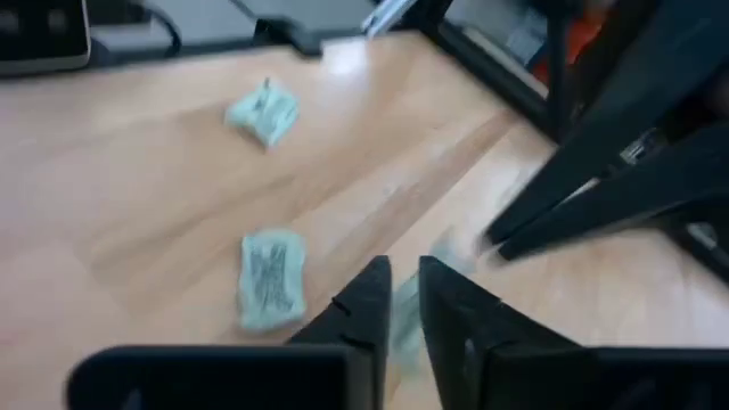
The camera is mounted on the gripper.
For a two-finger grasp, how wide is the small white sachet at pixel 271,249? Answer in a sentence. The span of the small white sachet at pixel 271,249 from edge to edge is 3 cm.
